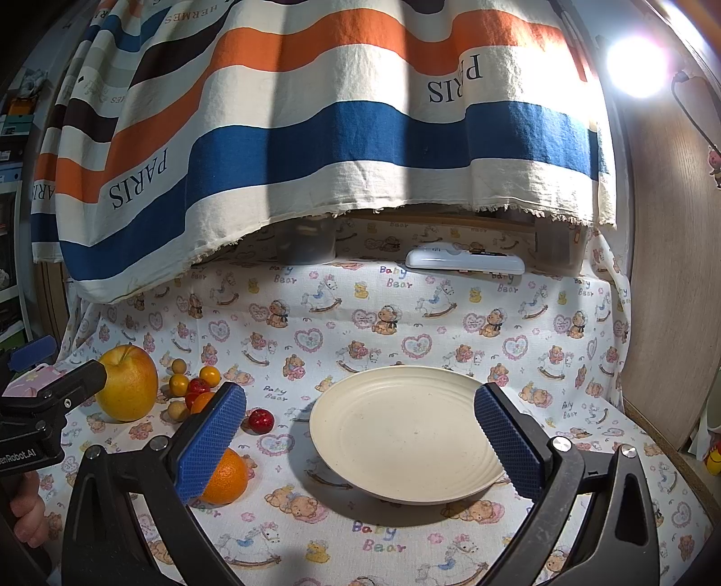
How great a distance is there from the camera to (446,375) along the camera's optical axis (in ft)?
1.03

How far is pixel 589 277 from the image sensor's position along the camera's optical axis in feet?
0.97

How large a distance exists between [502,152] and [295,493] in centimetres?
35.6

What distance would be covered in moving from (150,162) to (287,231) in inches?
9.17

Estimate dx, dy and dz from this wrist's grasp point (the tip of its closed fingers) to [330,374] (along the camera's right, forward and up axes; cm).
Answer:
(-4.0, 21.1, -5.2)

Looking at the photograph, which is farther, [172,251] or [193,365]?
[193,365]

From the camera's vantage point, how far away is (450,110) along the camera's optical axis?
0.28 m

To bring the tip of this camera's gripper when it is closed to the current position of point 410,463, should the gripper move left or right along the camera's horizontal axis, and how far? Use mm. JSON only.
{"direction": "right", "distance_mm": 41}

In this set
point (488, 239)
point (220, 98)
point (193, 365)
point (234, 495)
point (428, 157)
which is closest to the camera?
point (234, 495)

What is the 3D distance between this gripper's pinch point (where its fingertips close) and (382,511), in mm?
121

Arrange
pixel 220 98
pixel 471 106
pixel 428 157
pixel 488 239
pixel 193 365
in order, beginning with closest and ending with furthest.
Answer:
pixel 220 98 < pixel 471 106 < pixel 428 157 < pixel 193 365 < pixel 488 239

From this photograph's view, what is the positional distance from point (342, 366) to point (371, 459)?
5.73 inches

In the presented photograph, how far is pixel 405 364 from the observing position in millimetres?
338

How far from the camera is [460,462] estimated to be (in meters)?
0.20

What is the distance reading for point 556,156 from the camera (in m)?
0.20

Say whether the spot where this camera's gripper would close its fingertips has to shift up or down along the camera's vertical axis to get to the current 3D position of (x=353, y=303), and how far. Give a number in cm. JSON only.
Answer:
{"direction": "up", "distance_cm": 3.8}

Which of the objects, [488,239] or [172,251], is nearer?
[172,251]

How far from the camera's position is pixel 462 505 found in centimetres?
15.9

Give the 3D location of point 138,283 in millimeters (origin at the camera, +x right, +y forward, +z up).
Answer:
(-290, 274, 27)

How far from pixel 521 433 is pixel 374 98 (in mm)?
284

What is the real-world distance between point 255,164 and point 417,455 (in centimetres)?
31.5

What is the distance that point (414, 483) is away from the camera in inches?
7.18

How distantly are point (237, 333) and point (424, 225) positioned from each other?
0.33 metres

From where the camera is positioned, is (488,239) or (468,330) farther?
(488,239)

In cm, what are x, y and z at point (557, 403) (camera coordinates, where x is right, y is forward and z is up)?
(25.8, 27.9, -13.1)

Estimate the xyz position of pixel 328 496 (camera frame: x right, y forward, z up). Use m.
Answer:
(-0.025, 0.175, -0.148)

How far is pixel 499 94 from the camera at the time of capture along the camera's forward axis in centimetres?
19.3
